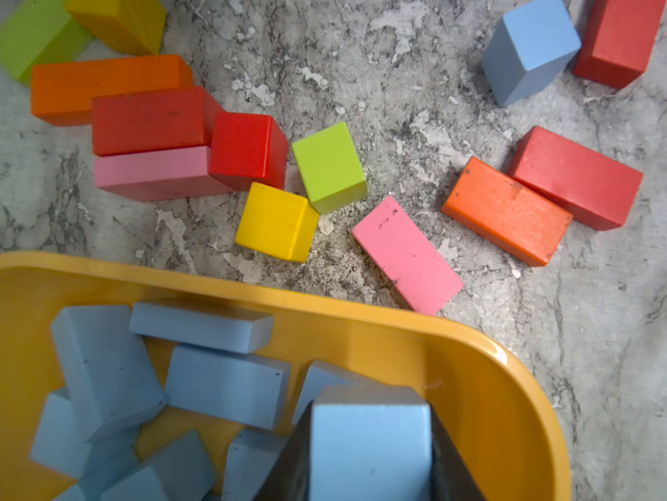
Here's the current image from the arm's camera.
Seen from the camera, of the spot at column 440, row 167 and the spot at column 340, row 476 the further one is the spot at column 440, row 167.
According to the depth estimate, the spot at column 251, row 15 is 17.8 cm from the camera.
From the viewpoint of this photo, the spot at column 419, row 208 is 15.6 cm away.
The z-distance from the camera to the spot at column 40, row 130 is 19.3 cm.
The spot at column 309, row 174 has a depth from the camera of 13.6 cm.
